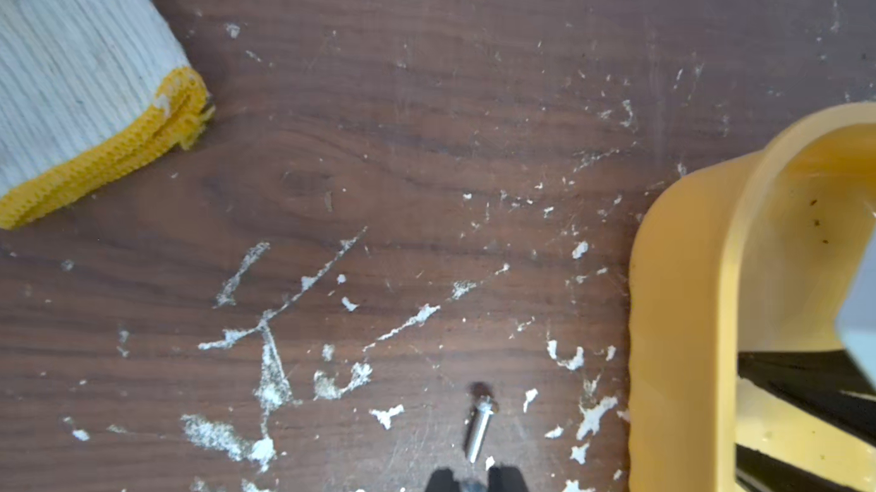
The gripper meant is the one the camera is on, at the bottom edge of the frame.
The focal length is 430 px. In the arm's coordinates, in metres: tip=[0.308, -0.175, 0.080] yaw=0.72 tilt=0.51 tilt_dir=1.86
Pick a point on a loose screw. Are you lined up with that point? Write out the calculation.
Loose screw: pixel (478, 426)
Going straight down, the gripper lands at: (425, 388)
Error right in the picture ≈ 0.021 m
Error up in the picture ≈ -0.016 m
Picture right, in the arm's axes = (cos(yaw), sin(yaw)) = (cos(0.72), sin(0.72)) = (0.752, 0.659)
Picture up, in the arm's axes = (-sin(yaw), cos(yaw)) = (-0.659, 0.752)
Move = error right · picture right + error up · picture up = 0.021 · (0.752, 0.659) + (-0.016) · (-0.659, 0.752) = (0.026, 0.002) m
Target = tip + move = (0.308, -0.175) + (0.026, 0.002) = (0.334, -0.173) m
Distance to move = √(0.026² + 0.002²) = 0.026 m
Lined up (within 0.02 m)? 0.026 ≥ 0.02, so no
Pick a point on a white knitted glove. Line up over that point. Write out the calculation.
White knitted glove: pixel (5, 38)
Going straight down, the gripper lands at: (425, 388)
Error right in the picture ≈ -0.125 m
Error up in the picture ≈ 0.108 m
Picture right, in the arm's axes = (cos(yaw), sin(yaw)) = (cos(0.72), sin(0.72)) = (0.752, 0.659)
Picture up, in the arm's axes = (-sin(yaw), cos(yaw)) = (-0.659, 0.752)
Move = error right · picture right + error up · picture up = -0.125 · (0.752, 0.659) + 0.108 · (-0.659, 0.752) = (-0.165, -0.001) m
Target = tip + move = (0.308, -0.175) + (-0.165, -0.001) = (0.143, -0.176) m
Distance to move = √((-0.165)² + (-0.001)²) = 0.165 m
Already lined up (within 0.02 m)? 0.165 ≥ 0.02, so no
